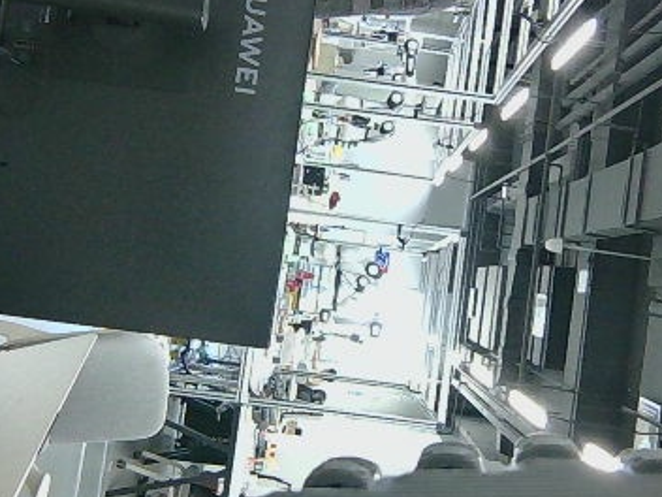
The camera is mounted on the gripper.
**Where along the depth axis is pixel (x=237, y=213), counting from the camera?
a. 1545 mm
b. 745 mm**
b

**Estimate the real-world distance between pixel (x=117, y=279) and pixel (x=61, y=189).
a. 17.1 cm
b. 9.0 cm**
b

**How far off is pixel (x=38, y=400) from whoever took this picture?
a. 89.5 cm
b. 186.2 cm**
a

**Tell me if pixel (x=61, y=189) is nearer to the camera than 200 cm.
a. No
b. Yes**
b

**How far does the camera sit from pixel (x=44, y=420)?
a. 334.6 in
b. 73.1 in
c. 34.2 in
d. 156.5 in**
c

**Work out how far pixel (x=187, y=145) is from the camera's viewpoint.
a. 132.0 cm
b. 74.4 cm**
b

